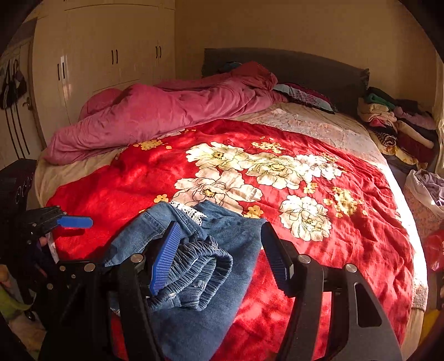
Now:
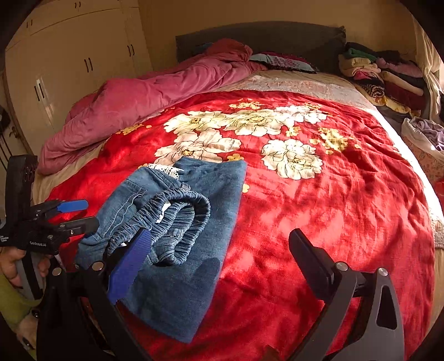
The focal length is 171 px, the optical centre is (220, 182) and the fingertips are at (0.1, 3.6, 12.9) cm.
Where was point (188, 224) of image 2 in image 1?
[210, 275]
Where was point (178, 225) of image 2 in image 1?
[201, 277]
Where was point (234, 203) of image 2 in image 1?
[253, 262]
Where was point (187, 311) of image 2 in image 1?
[203, 348]
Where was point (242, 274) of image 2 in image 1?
[250, 321]
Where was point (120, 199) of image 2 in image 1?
[142, 236]
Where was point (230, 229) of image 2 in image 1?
[247, 285]
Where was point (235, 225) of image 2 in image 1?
[250, 281]
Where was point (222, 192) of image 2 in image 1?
[244, 250]
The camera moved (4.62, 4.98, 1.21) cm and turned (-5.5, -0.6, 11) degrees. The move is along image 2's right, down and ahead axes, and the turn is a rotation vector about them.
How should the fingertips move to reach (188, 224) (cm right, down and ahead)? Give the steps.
Match in image 1: (210, 275)
Lens distortion: significant, but it mostly cancels in the depth
Without the rotation = (210, 275) rotated by (5.5, 0.6, -11) degrees = (228, 255)
Shift in x = 228 − 188 = 40 px
Pixels from centre = 228 − 220 = 8 px
Depth = (focal length × move right − pixels from centre × move ahead) ÷ shift = (171 × 4.62 − 8 × 1.21) ÷ 40 = (790.02 − 9.68) ÷ 40 = 780.34 ÷ 40 = 19.5 cm
Right of the camera = (x − centre x) × depth ÷ focal length = (188 − 220) × 19.5 ÷ 171 = -3.6 cm
Down from the camera = (y − centre y) × depth ÷ focal length = (224 − 182) × 19.5 ÷ 171 = 4.8 cm
From the fingertips = (right, down, depth) − fingertips = (-3.6, 4.8, 19.5) − (0.1, 3.6, 12.9) = (-3.7, 1.2, 6.6) cm
Between the fingers? no
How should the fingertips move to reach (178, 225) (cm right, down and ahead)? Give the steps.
Match in image 1: (201, 277)
Lens distortion: significant, but it mostly cancels in the depth
Without the rotation = (201, 277) rotated by (5.5, 0.6, -11) degrees = (220, 258)
Shift in x = 220 − 178 = 42 px
Pixels from centre = 220 − 220 = 0 px
Depth = (focal length × move right − pixels from centre × move ahead) ÷ shift = (171 × 4.62 − 0 × 1.21) ÷ 42 = (790.02 − 0) ÷ 42 = 790.02 ÷ 42 = 18.8 cm
Right of the camera ≈ -4.9 cm
Down from the camera ≈ 5.0 cm
From the fingertips = (right, down, depth) − fingertips = (-4.9, 5.0, 18.8) − (0.1, 3.6, 12.9) = (-5.0, 1.4, 5.9) cm
Between the fingers? no
